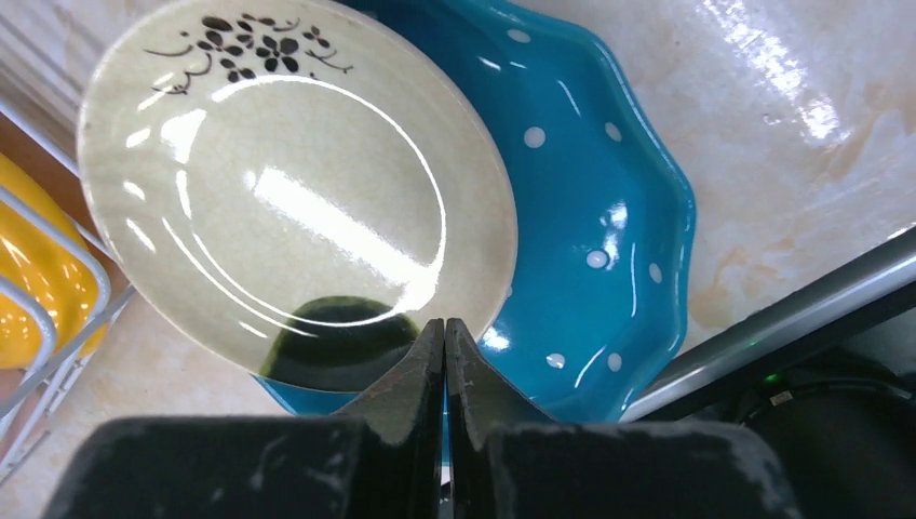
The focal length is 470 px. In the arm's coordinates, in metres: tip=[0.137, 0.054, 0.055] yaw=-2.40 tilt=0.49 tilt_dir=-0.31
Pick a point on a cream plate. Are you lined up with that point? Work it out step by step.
Cream plate: pixel (297, 188)
Spot straight below the gripper: (461, 296)
Error right in the picture ~ -0.060 m
Error up in the picture ~ 0.035 m
Picture right, in the arm's axes = (cos(yaw), sin(yaw)) = (cos(-2.40), sin(-2.40)) = (-0.737, -0.675)
Picture up, in the arm's axes = (-sin(yaw), cos(yaw)) = (0.675, -0.737)
Move = error right * picture right + error up * picture up = -0.060 * (-0.737, -0.675) + 0.035 * (0.675, -0.737) = (0.068, 0.015) m
New position = tip + move = (0.137, 0.054) + (0.068, 0.015) = (0.205, 0.069) m
Distance to move = sqrt(0.068**2 + 0.015**2) = 0.070 m
Lined up (within 0.02 m)? 0.070 >= 0.02, so no
